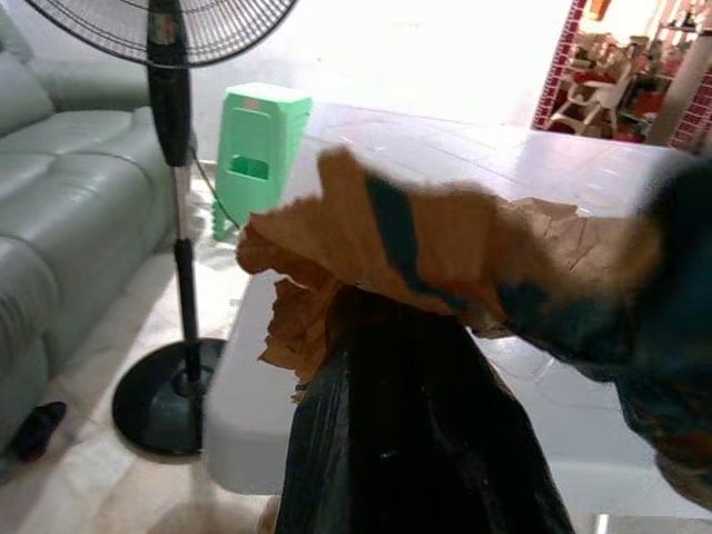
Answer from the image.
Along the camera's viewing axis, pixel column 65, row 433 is 95 cm out.
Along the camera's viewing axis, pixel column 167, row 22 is 66 cm out.
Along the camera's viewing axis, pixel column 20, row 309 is 79 cm out.
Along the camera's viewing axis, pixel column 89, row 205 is 103 cm out.
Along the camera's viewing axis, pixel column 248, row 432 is 20 cm out.
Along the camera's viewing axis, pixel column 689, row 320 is 7 cm out.
